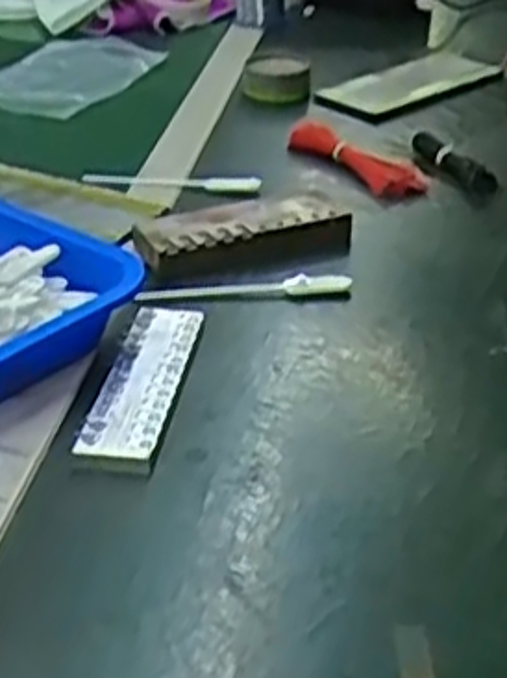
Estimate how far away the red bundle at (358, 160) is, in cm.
88.3
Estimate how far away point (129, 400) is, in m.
0.62
